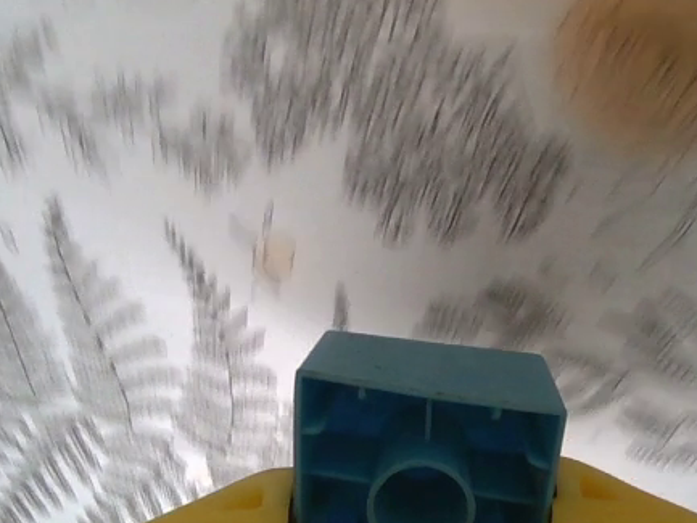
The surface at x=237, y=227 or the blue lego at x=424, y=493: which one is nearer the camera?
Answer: The blue lego at x=424, y=493.
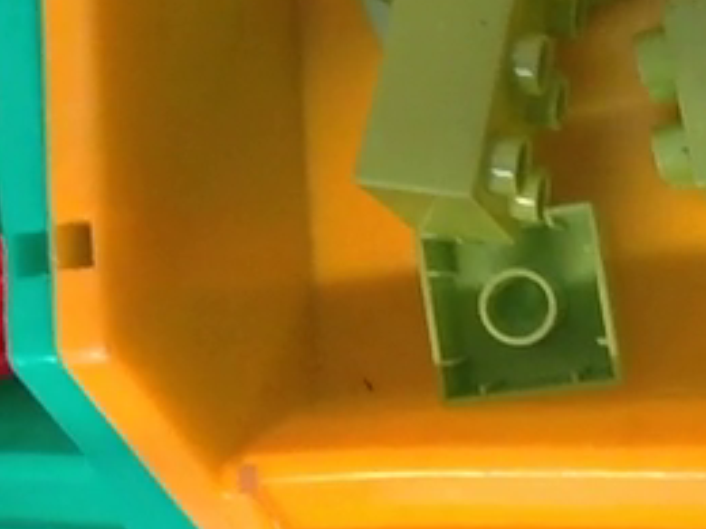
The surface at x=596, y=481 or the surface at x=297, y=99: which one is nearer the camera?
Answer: The surface at x=596, y=481.
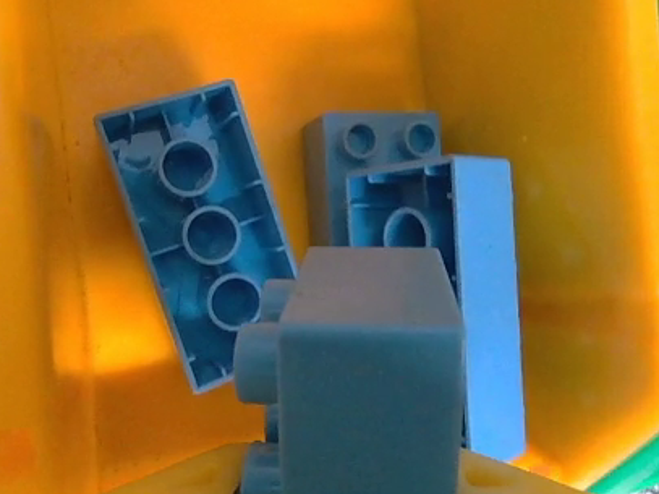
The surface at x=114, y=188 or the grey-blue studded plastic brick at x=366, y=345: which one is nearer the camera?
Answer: The grey-blue studded plastic brick at x=366, y=345.
